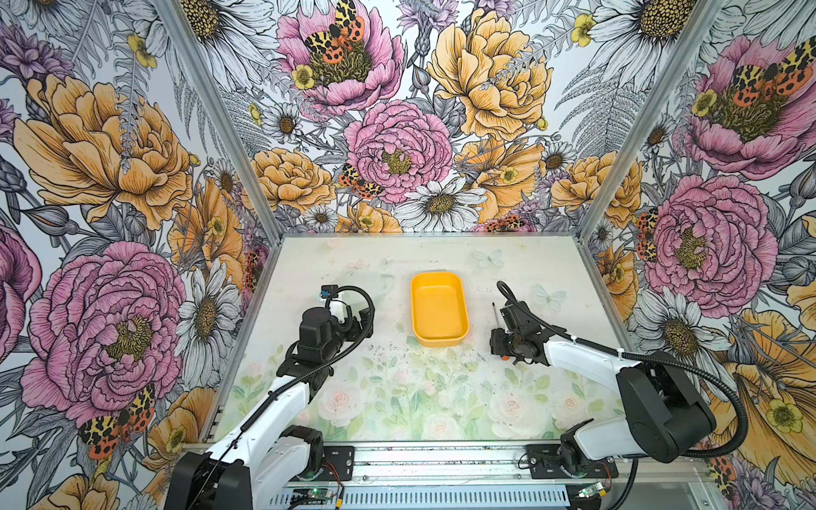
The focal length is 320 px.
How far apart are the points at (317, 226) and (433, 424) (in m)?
0.829
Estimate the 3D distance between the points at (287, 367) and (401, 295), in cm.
48.9
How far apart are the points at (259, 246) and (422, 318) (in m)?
0.654
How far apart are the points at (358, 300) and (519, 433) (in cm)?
58.9
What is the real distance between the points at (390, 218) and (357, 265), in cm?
22.3
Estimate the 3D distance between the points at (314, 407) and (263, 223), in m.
0.695
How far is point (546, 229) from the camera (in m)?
1.284
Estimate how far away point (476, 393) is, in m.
0.865
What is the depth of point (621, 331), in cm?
103.2
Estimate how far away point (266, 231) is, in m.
1.217
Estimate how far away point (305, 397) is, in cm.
58.5
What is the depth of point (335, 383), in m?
0.883
